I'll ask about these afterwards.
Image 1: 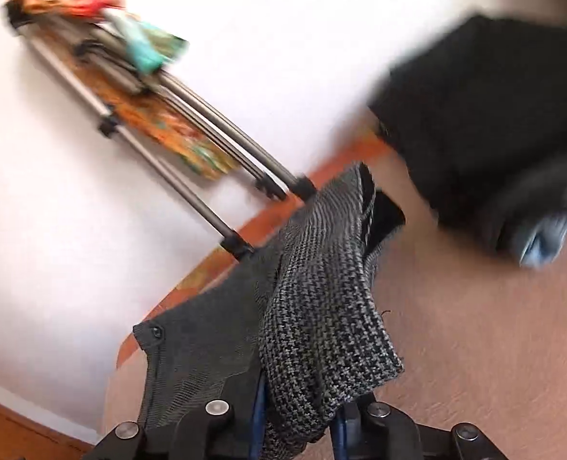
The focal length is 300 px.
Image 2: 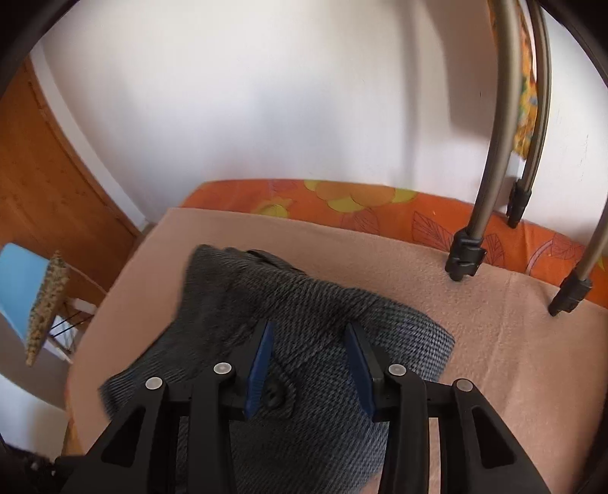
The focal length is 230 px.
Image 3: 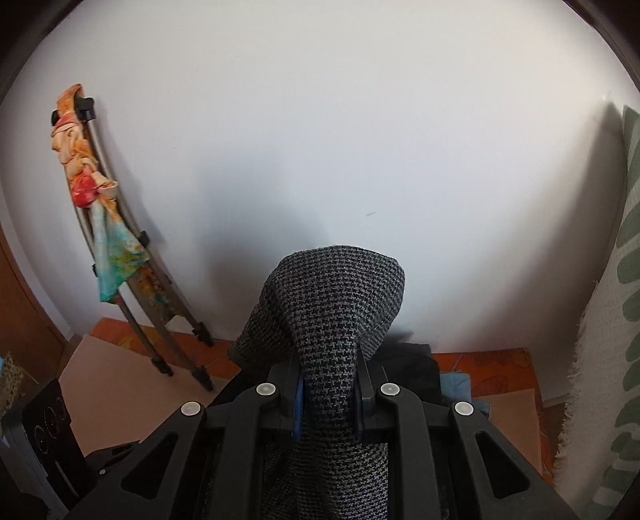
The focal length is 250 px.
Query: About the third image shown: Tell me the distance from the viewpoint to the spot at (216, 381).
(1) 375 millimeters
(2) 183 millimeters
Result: 1
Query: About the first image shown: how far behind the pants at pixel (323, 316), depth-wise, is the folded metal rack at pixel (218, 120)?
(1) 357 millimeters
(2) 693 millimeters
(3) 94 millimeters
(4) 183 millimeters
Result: 4
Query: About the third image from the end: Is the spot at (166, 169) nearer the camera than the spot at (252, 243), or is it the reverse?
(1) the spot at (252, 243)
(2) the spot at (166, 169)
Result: 2
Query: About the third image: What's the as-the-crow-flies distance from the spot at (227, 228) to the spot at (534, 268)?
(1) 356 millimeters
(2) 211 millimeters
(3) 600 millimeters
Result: 1
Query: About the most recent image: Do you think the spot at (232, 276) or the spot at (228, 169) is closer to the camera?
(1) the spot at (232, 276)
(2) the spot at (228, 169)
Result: 2
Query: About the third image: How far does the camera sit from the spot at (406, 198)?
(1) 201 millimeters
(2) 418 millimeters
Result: 1
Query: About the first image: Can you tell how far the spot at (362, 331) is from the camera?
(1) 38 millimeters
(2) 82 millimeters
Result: 2
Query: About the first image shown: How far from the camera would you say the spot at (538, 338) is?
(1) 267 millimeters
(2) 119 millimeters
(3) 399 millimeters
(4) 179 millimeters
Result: 2
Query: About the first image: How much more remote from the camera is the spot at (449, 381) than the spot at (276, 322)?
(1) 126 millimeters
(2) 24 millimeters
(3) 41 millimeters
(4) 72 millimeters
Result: 3
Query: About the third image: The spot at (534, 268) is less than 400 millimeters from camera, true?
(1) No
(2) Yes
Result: 2
